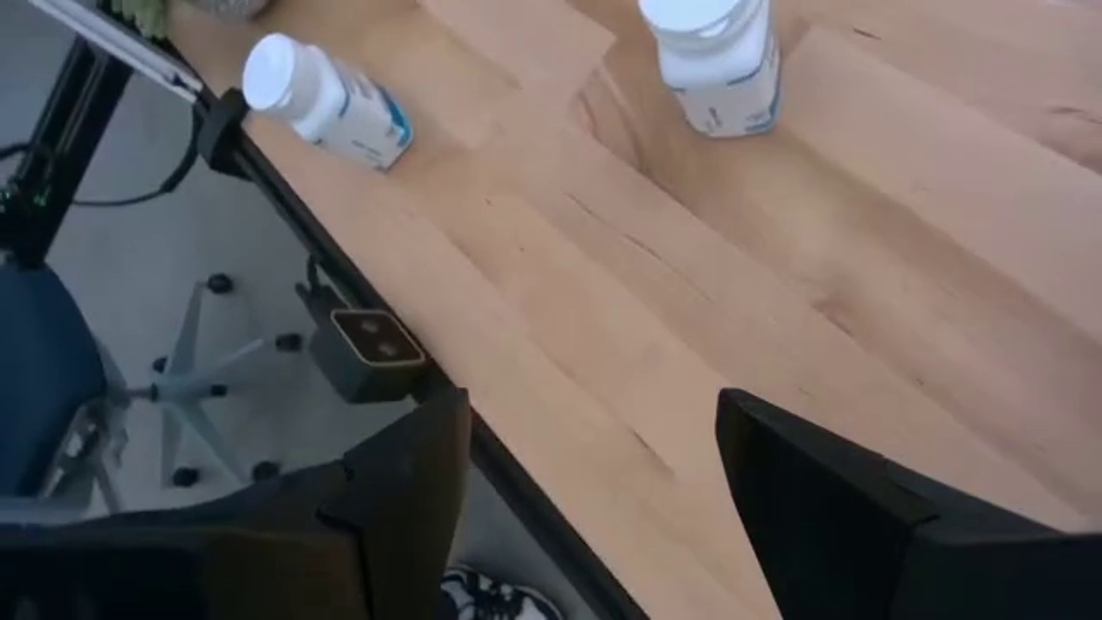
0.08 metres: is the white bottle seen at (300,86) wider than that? no
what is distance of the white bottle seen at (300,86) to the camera about 27.7 centimetres
